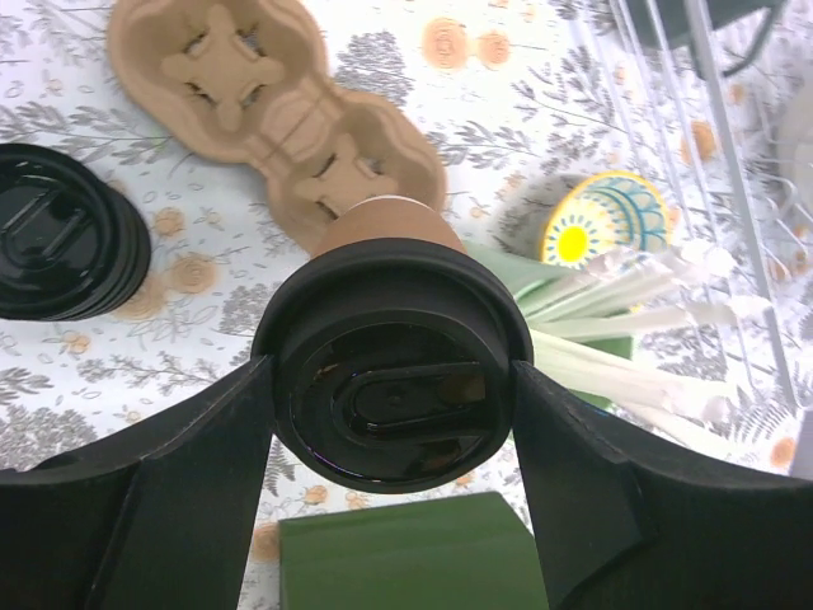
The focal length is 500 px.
The patterned bowl located at column 614, row 210 and the black lid located at column 394, row 337 are 351 millimeters apart.
To fit around the black lid located at column 394, row 337, the fingers should spread 76 millimeters.
The range from the camera to the patterned bowl located at column 614, row 210 is 421 millimeters.
